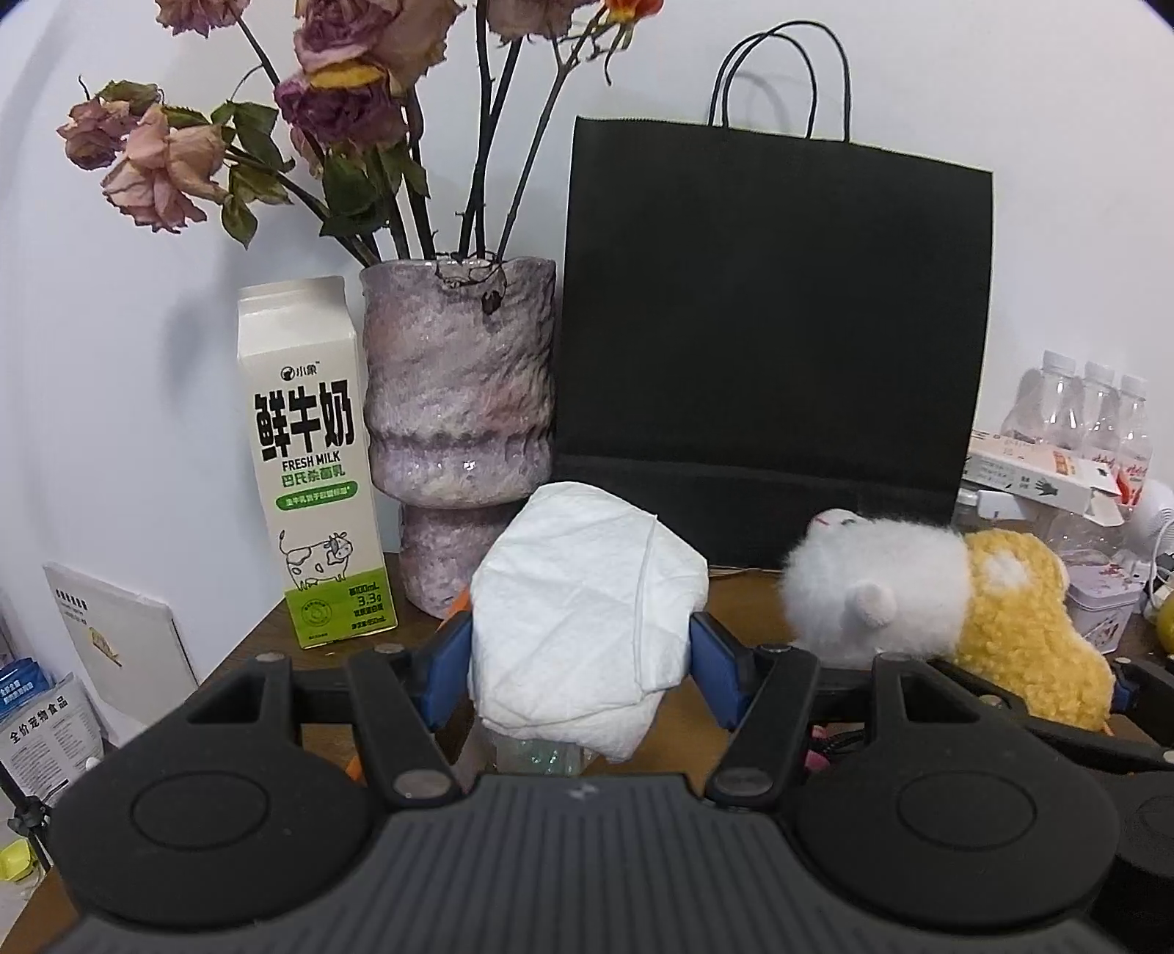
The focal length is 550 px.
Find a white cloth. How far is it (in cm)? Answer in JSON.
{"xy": [585, 594], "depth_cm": 15.5}
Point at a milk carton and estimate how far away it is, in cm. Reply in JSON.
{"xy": [295, 346], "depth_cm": 27.2}
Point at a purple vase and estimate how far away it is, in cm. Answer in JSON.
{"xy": [458, 409], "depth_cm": 30.3}
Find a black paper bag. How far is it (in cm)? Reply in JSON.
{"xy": [772, 329], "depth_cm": 28.2}
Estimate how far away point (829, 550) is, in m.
0.166
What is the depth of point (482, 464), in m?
0.319
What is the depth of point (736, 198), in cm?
26.2
